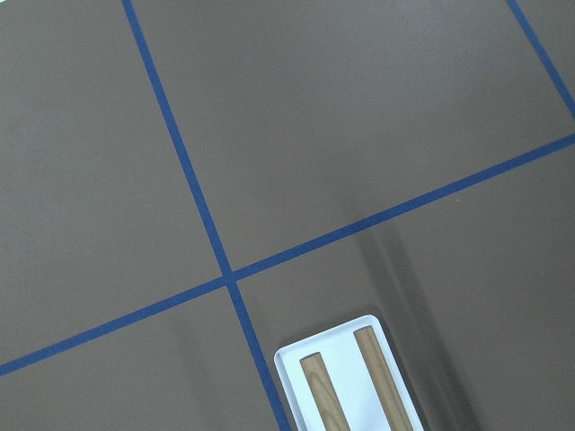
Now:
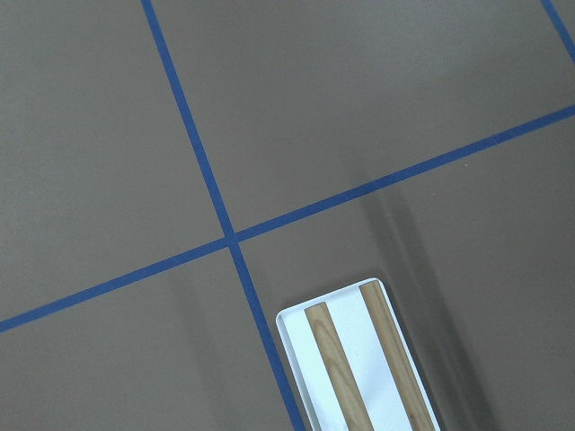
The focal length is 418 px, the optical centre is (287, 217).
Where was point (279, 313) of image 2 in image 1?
[278, 352]
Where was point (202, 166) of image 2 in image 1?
[199, 206]
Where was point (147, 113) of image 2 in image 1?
[145, 155]
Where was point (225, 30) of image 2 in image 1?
[220, 72]
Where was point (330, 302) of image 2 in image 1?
[328, 340]
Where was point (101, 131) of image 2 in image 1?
[100, 173]
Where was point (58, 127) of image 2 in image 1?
[58, 170]
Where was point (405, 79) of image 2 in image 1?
[396, 116]
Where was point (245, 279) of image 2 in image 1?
[243, 318]
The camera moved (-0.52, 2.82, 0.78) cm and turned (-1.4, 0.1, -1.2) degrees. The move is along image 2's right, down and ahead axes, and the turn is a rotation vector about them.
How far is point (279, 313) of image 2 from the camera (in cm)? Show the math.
In image 1: (278, 352)
Lens distortion: small
Corrected for the turn = (278, 352) rotated by (1.4, -0.1, 1.2) degrees = (275, 341)
Disparity in y = 341 - 313 = 28 px
Pixels from centre = 341 - 217 = 124 px
Depth = (focal length * move down - pixels from centre * move ahead) / disparity = (418 * 2.82 - 124 * 0.78) / 28 = (1178.76 - 96.72) / 28 = 1082.04 / 28 = 38.6 cm
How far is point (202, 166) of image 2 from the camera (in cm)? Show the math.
In image 1: (199, 206)
Lens distortion: small
Corrected for the turn = (199, 206) rotated by (1.4, -0.1, 1.2) degrees = (199, 194)
Disparity in y = 194 - 166 = 28 px
Pixels from centre = 194 - 217 = -23 px
Depth = (focal length * move down - pixels from centre * move ahead) / disparity = (418 * 2.82 - (-23) * 0.78) / 28 = (1178.76 - (-17.94)) / 28 = 1196.7 / 28 = 42.7 cm
